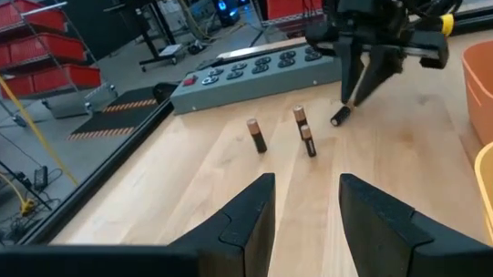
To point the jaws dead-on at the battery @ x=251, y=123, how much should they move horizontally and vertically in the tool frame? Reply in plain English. Aligning the claw with the battery @ x=251, y=123 in the tool frame takes 5.6cm to the left and 6.4cm down.
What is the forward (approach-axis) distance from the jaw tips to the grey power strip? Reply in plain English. Approximately 44.5cm.
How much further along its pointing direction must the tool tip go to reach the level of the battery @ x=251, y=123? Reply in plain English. 27.6cm ahead.
